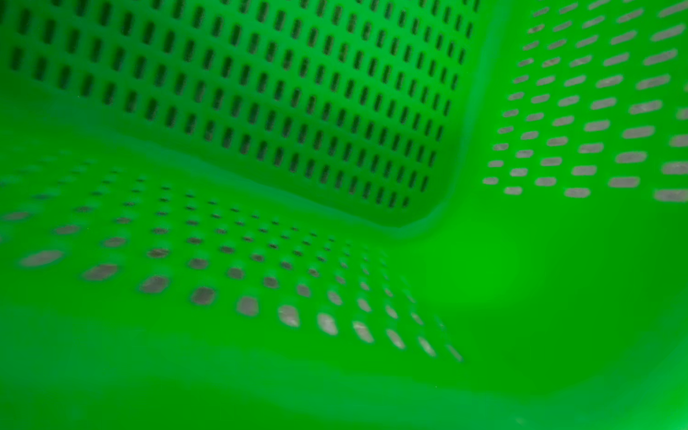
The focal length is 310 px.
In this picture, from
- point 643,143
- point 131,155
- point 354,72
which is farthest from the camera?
point 354,72

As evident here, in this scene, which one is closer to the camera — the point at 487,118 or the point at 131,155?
the point at 131,155

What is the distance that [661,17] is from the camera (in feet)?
0.349

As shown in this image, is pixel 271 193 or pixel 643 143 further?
pixel 271 193

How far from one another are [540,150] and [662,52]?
1.78 inches

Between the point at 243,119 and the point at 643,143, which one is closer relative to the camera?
the point at 643,143

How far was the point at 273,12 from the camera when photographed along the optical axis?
0.449 ft

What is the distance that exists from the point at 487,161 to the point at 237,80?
121 millimetres

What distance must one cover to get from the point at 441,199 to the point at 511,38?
0.280 feet

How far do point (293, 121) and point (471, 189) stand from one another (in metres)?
0.092

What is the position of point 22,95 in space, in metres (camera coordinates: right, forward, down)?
(-0.114, 0.119, -0.039)

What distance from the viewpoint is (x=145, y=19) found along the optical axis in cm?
12.6

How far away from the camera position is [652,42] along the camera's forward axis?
10.7 centimetres

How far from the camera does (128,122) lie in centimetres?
12.8

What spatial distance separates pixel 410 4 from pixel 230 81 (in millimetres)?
90

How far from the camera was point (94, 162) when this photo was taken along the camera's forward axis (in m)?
0.106

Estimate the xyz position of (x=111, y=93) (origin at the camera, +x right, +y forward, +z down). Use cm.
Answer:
(-8.9, 12.8, -4.3)

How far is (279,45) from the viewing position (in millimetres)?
138

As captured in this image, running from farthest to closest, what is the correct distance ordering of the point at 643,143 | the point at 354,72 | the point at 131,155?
the point at 354,72 → the point at 131,155 → the point at 643,143

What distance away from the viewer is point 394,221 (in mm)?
156

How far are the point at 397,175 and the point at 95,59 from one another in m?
0.131

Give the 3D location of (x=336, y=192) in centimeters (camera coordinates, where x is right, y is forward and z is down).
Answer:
(-0.3, 14.8, -0.9)

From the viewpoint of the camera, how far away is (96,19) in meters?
0.123
